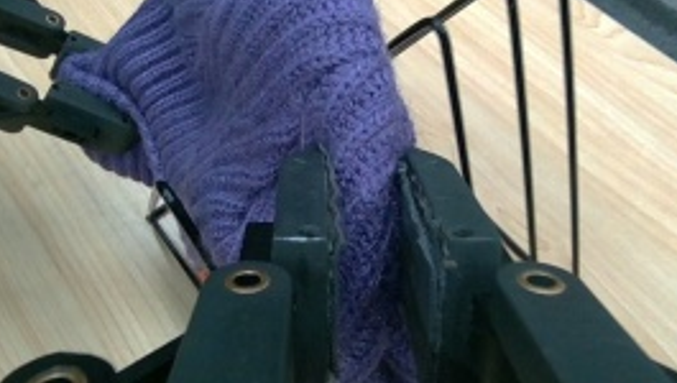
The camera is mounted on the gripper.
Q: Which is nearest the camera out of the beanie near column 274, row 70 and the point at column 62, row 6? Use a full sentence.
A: The beanie near column 274, row 70 and the point at column 62, row 6 differ in depth, and the closer of them is the beanie near column 274, row 70.
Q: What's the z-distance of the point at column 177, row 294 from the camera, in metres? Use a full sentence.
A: The range from the camera to the point at column 177, row 294 is 0.305 metres.
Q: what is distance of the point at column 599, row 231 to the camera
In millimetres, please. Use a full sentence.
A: The z-distance from the camera to the point at column 599, row 231 is 334 millimetres.
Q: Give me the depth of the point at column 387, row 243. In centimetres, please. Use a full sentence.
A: From where the picture was taken, the point at column 387, row 243 is about 10.0 centimetres away.
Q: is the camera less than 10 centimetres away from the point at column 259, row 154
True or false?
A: false
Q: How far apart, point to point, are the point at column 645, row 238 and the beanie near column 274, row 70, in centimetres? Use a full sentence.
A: As the crow flies, the point at column 645, row 238 to the beanie near column 274, row 70 is 28.8 centimetres.
